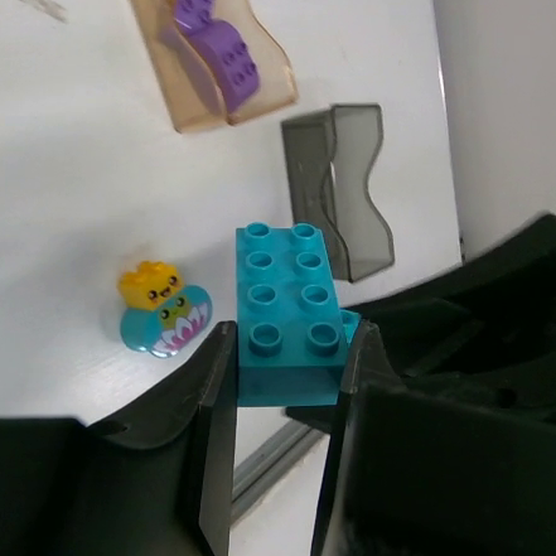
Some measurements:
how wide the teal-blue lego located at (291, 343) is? About 1.2 inches across.
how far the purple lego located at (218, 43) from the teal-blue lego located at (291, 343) Close to 11.6 inches.
